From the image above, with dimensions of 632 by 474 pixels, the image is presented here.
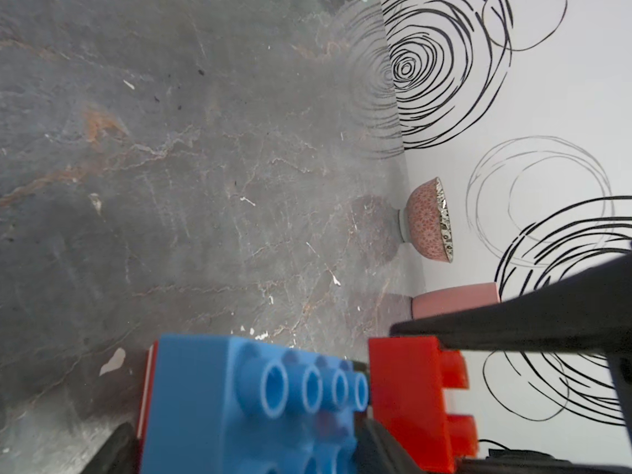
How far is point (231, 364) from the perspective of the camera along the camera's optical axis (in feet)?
0.22

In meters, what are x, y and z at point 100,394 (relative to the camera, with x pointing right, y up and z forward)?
(-0.073, -0.050, 0.116)

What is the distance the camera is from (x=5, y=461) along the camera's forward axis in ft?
0.29

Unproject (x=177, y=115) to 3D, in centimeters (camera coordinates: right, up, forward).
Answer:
(-6.7, 5.5, 16.8)

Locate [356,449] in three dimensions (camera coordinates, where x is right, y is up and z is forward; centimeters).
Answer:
(0.9, -5.0, 10.0)

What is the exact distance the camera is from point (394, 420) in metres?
0.11

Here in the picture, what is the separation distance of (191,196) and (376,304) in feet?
0.96

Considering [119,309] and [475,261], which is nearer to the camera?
[119,309]

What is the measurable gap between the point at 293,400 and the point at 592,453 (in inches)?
30.77

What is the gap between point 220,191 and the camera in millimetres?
192

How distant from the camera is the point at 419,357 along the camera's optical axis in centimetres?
11.2

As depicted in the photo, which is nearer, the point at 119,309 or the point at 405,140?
the point at 119,309

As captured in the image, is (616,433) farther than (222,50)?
Yes

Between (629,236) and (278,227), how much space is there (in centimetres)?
62.4

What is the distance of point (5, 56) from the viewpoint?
0.322 ft

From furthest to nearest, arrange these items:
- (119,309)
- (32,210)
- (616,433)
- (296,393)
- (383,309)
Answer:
(616,433)
(383,309)
(119,309)
(32,210)
(296,393)

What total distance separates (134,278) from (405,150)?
691 millimetres

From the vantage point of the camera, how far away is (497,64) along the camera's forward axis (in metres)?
0.70

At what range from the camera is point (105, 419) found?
0.12 m

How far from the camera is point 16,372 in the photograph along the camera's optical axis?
0.09m

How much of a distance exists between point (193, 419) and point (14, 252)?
0.08m

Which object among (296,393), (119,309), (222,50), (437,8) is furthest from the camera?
(437,8)

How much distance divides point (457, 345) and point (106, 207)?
0.13 metres
